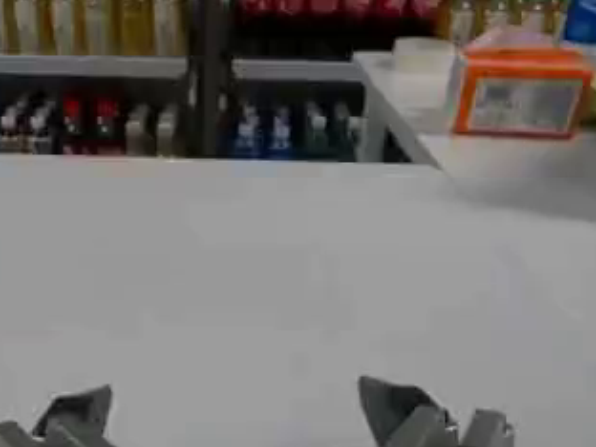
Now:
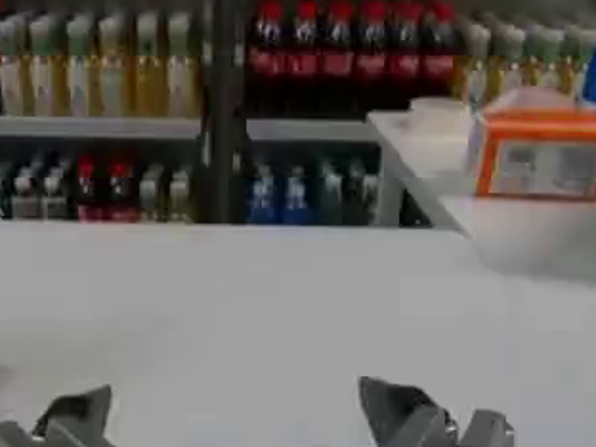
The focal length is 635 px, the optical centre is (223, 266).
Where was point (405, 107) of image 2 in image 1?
[390, 47]
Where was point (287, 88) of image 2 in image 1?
[272, 27]
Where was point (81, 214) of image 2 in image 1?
[66, 151]
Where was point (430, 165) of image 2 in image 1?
[412, 104]
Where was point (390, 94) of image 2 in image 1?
[376, 33]
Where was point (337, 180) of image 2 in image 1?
[322, 120]
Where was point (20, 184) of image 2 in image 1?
[5, 123]
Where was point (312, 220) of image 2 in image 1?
[297, 157]
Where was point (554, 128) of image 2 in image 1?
[531, 67]
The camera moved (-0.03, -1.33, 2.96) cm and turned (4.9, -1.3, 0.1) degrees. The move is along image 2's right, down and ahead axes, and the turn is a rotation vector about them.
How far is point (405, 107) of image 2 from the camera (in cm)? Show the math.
Same point in image 1: (390, 47)
Lens distortion: small
Corrected for the turn = (390, 47) rotated by (-4.9, 1.3, -0.1) degrees = (401, 105)
Parallax in x = 401 − 405 = -4 px, too small to triangulate
Estimated depth ≈ 137.3 cm
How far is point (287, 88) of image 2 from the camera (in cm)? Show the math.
Same point in image 1: (272, 27)
Lens distortion: small
Corrected for the turn = (272, 27) rotated by (-4.9, 1.3, -0.1) degrees = (285, 87)
Parallax in x = 285 − 287 = -2 px, too small to triangulate
Estimated depth ≈ 135.4 cm
